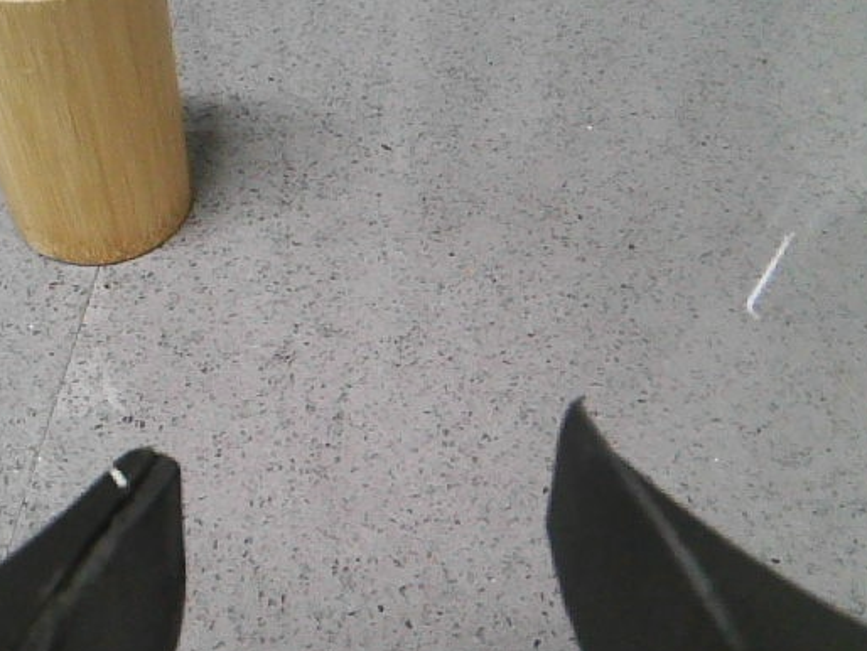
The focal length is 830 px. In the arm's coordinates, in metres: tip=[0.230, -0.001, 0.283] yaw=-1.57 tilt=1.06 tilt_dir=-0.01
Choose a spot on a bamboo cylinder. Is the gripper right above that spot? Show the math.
Bamboo cylinder: at (59, 51)
Spot straight below the gripper: below the image
Gap right in the image ≈ -0.097 m
Gap up in the image ≈ 0.186 m
Image right, in the arm's axes = (cos(yaw), sin(yaw)) = (cos(-1.57), sin(-1.57)) = (0.001, -1.000)
Image up, in the arm's axes = (-sin(yaw), cos(yaw)) = (1.000, 0.001)
Move = gap right × image right + gap up × image up = -0.097 × (0.001, -1.000) + 0.186 × (1.000, 0.001) = (0.186, 0.097) m
New position = tip + move = (0.230, -0.001) + (0.186, 0.097) = (0.416, 0.096) m
Distance to move = √(0.186² + 0.097²) = 0.210 m
Lined up (within 0.02 m)? 0.210 ≥ 0.02, so no
